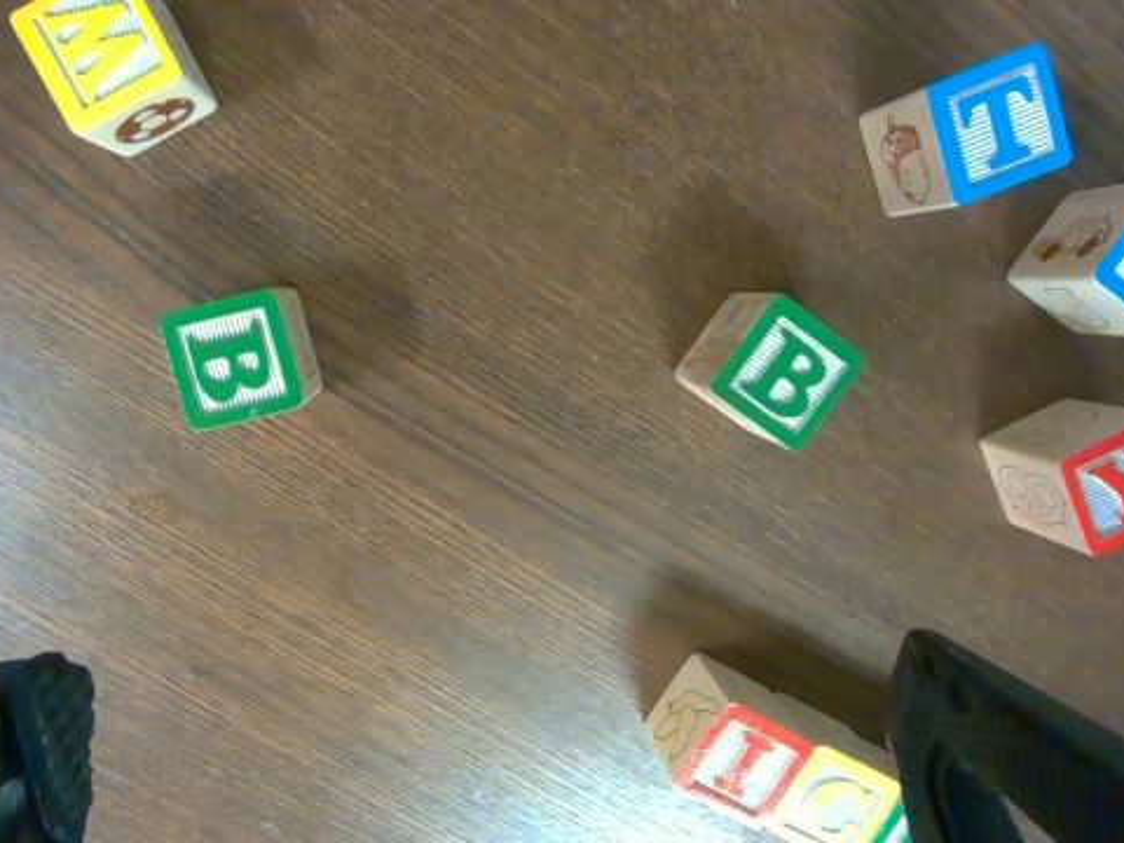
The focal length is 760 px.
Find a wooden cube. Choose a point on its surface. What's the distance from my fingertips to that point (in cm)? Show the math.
Where the fingertips would meet: at (458, 691), depth: about 9.5 cm
Wooden cube: at (1083, 460), depth: about 19.9 cm
Forward = object depth - fingertip depth = 19.9 - 9.5 = 10.4 cm
Right of the fingertips: about 16.4 cm
Down from the fingertips: about -2.4 cm
Straight-line distance = sqrt(forward^2 + right^2 + down^2) = sqrt(10.4^2 + 16.4^2 + (-2.4)^2) = 19.6 cm
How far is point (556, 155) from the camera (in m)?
0.210
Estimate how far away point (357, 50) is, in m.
0.204
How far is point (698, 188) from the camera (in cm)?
21.3
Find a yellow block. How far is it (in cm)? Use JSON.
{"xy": [104, 59], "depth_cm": 17.4}
